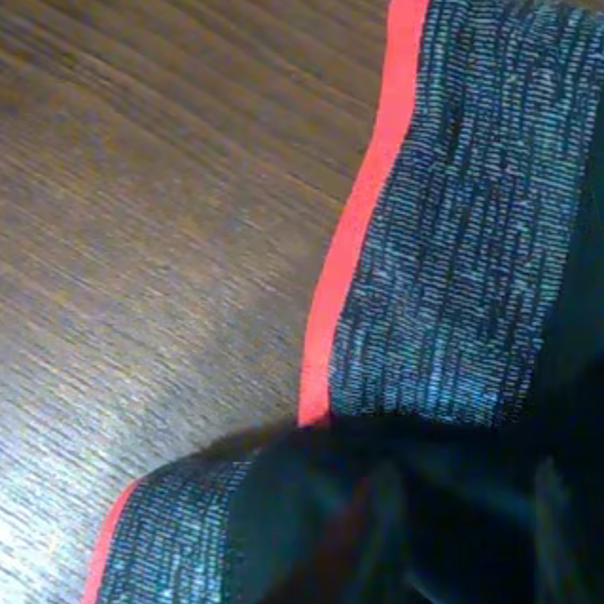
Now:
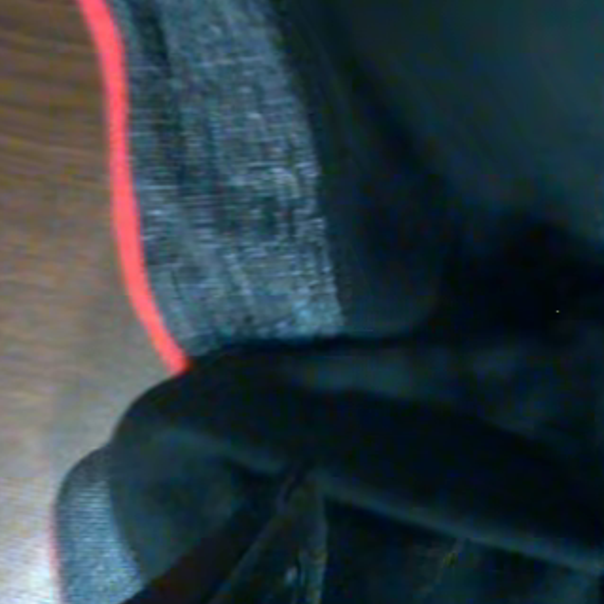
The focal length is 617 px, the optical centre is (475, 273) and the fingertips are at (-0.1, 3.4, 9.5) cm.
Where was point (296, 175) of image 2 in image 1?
[535, 292]
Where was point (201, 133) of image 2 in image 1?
[458, 221]
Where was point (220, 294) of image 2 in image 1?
[407, 369]
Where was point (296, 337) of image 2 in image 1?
[453, 433]
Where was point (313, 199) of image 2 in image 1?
[541, 320]
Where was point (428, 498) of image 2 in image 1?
out of view
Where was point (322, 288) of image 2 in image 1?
[511, 402]
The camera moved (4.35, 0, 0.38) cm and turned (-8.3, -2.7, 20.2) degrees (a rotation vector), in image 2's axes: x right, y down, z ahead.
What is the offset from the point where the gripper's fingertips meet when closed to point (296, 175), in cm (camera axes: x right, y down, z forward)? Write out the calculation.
Same point in image 1: (535, 292)
Lens distortion: small
With the camera's turn undone = (535, 292) rotated by (8.3, 2.7, -20.2) degrees = (552, 177)
Disparity in x = 552 - 296 = 256 px
Pixels from centre = 552 - 475 = 77 px
Depth = (focal length * move right - pixels from centre * move ahead) / disparity = (617 * 4.35 - 77 * 0.38) / 256 = (2683.95 - 29.26) / 256 = 2654.69 / 256 = 10.4 cm
Right of the camera = (x - centre x) * depth / focal length = (296 - 475) * 10.4 / 617 = -3.0 cm
Down from the camera = (y - centre y) * depth / focal length = (175 - 273) * 10.4 / 617 = -1.7 cm
From the fingertips = (right, down, depth) - fingertips = (-3.0, -1.7, 10.4) - (-0.1, 3.4, 9.5) = (-2.9, -5.1, 0.9) cm
Between the fingers? no
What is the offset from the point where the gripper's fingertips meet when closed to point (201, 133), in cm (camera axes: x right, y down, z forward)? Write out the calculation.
Same point in image 1: (458, 221)
Lens distortion: small
With the camera's turn undone = (458, 221) rotated by (8.3, 2.7, -20.2) degrees = (453, 135)
Disparity in x = 453 - 201 = 252 px
Pixels from centre = 453 - 475 = -22 px
Depth = (focal length * move right - pixels from centre * move ahead) / disparity = (617 * 4.35 - (-22) * 0.38) / 252 = (2683.95 - (-8.36)) / 252 = 2692.31 / 252 = 10.7 cm
Right of the camera = (x - centre x) * depth / focal length = (201 - 475) * 10.7 / 617 = -4.8 cm
Down from the camera = (y - centre y) * depth / focal length = (133 - 273) * 10.7 / 617 = -2.4 cm
From the fingertips = (right, down, depth) - fingertips = (-4.8, -2.4, 10.7) - (-0.1, 3.4, 9.5) = (-4.7, -5.8, 1.2) cm
Between the fingers? no
